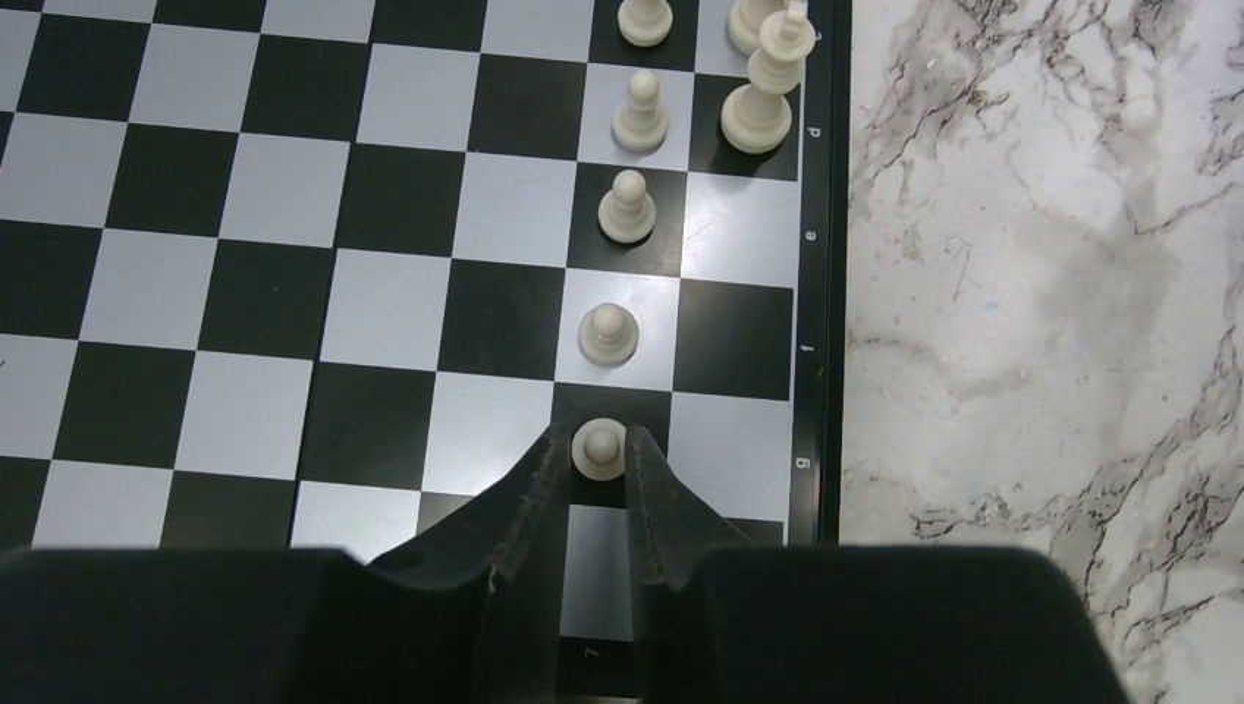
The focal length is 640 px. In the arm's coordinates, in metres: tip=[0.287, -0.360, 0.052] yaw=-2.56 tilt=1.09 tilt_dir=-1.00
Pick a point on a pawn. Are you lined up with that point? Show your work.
Pawn: at (597, 449)
Going straight down, the gripper lands at: (598, 444)
Error right in the image ≈ 0.000 m
Error up in the image ≈ -0.002 m
Image right, in the arm's axes = (cos(yaw), sin(yaw)) = (cos(-2.56), sin(-2.56)) = (-0.836, -0.549)
Image up, in the arm's axes = (-sin(yaw), cos(yaw)) = (0.549, -0.836)
Move = error right * image right + error up * image up = 0.000 * (-0.836, -0.549) + (-0.002) * (0.549, -0.836) = (-0.001, 0.002) m
Target = tip + move = (0.287, -0.360) + (-0.001, 0.002) = (0.286, -0.358) m
Distance to move = sqrt((-0.001)^2 + 0.002^2) = 0.002 m
Lined up (within 0.02 m)? 0.002 < 0.02, so yes
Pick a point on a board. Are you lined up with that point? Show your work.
Board: at (366, 220)
Going straight down, the gripper lands at: (598, 444)
Error right in the image ≈ -0.065 m
Error up in the image ≈ 0.062 m
Image right, in the arm's axes = (cos(yaw), sin(yaw)) = (cos(-2.56), sin(-2.56)) = (-0.836, -0.549)
Image up, in the arm's axes = (-sin(yaw), cos(yaw)) = (0.549, -0.836)
Move = error right * image right + error up * image up = -0.065 * (-0.836, -0.549) + 0.062 * (0.549, -0.836) = (0.088, -0.016) m
Target = tip + move = (0.287, -0.360) + (0.088, -0.016) = (0.375, -0.376) m
Distance to move = sqrt(0.088^2 + (-0.016)^2) = 0.089 m
Lined up (within 0.02 m)? 0.089 >= 0.02, so no
